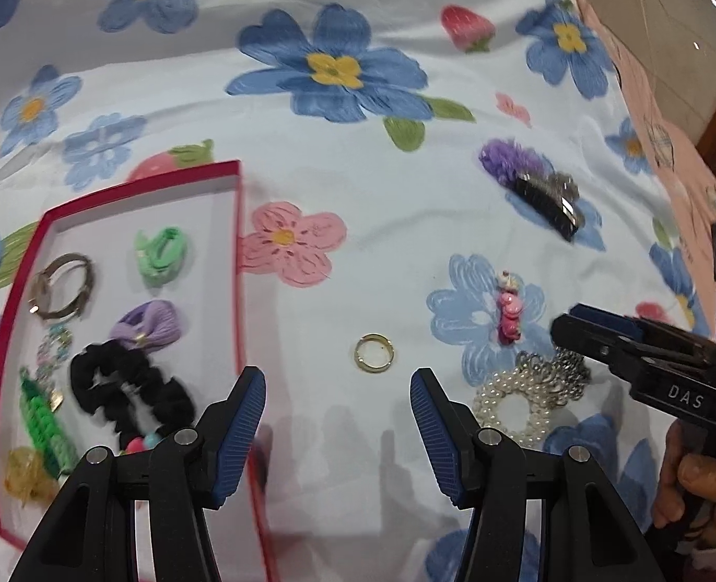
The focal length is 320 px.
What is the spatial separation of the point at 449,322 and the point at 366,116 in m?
0.261

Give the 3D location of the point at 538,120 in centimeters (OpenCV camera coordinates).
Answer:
(33.5, -30.9, 46.4)

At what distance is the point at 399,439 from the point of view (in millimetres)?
164

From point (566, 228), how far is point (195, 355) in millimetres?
349

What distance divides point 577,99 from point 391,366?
652 millimetres

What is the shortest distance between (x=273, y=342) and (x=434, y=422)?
12.0 centimetres

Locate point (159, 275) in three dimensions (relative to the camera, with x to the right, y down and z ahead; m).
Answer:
(-0.133, -0.011, 0.187)

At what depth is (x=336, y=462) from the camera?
0.498 feet

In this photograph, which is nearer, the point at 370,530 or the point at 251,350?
the point at 370,530

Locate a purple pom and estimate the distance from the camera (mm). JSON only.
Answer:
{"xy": [511, 160], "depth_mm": 310}

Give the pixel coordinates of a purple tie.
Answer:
(149, 322)

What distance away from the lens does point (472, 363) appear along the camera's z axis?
198 millimetres

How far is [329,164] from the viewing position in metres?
0.273

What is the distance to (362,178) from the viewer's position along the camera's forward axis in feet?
0.887

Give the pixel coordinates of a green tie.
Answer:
(161, 254)

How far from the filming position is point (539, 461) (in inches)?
2.69

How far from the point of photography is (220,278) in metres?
0.202

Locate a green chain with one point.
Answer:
(46, 424)

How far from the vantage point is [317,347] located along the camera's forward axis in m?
0.188

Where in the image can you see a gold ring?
(374, 352)

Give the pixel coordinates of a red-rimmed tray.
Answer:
(231, 241)

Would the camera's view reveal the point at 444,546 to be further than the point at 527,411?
No

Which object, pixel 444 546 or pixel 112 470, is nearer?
pixel 112 470
